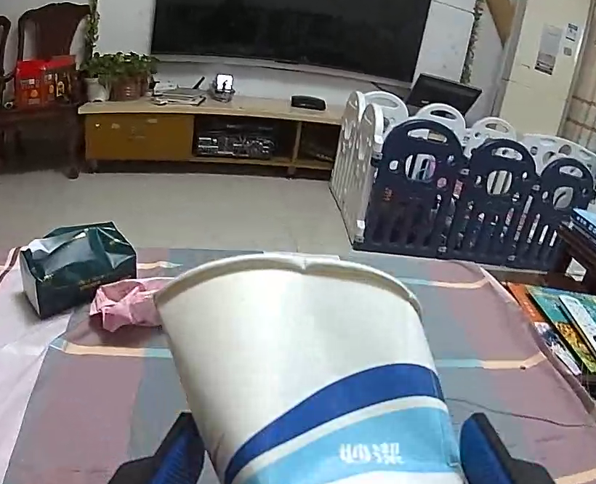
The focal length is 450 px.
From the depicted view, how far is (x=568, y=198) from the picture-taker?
1.836 meters

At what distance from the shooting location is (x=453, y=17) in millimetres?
2626

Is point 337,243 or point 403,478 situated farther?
point 337,243

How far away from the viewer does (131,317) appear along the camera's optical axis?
507 mm

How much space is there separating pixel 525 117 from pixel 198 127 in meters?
2.015

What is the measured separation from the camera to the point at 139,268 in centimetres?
65.9

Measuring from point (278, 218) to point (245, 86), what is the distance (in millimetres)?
1078

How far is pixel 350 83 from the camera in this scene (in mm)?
2760

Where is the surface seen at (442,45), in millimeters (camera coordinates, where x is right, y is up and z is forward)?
(936, 1360, 2714)

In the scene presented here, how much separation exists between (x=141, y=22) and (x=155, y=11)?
0.117m

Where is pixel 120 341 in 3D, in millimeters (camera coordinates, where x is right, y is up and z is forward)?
(-220, -116, 509)

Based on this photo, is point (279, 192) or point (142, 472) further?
point (279, 192)

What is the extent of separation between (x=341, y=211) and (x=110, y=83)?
1.484m

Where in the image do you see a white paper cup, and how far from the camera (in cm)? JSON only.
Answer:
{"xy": [309, 407], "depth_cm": 9.5}

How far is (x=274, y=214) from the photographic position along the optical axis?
2153mm

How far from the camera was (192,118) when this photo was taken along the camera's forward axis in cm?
231.7

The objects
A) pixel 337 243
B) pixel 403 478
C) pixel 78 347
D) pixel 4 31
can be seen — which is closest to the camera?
pixel 403 478

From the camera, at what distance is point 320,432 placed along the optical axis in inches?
3.57
